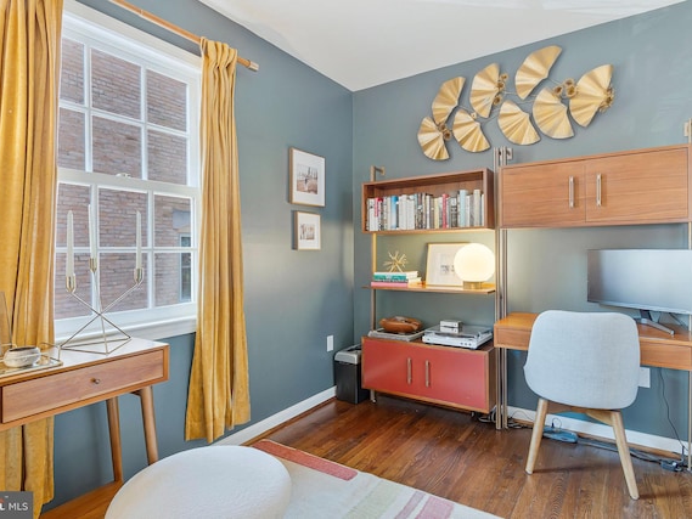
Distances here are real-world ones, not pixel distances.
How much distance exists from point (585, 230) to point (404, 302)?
1.38m

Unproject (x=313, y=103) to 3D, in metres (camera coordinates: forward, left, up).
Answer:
(3.04, 0.26, 1.21)

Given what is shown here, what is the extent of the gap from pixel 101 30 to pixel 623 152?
2.73m

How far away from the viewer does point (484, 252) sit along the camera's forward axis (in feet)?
9.19

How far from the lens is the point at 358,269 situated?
138 inches

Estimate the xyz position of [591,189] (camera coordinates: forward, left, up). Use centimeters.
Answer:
(230, -142, 41)

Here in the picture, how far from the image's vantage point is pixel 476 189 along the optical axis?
2.83 m

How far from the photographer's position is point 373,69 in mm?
3101

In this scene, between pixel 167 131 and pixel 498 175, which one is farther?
pixel 498 175

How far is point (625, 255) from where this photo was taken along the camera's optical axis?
7.48 feet

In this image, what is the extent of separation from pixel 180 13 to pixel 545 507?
307 cm

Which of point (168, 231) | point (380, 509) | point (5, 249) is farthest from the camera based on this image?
point (168, 231)

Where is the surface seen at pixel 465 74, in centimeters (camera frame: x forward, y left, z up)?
(297, -89, 139)

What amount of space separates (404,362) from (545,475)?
1.06 m

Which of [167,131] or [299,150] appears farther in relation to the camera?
[299,150]

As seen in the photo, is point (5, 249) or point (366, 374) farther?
point (366, 374)

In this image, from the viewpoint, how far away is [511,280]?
2804mm

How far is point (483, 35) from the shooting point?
2.63 meters

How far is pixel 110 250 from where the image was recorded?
6.17 feet

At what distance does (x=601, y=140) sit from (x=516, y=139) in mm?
502

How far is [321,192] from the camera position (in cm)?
311

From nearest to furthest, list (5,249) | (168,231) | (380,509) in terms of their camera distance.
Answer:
1. (5,249)
2. (380,509)
3. (168,231)

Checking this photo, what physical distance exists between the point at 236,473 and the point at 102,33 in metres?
1.98
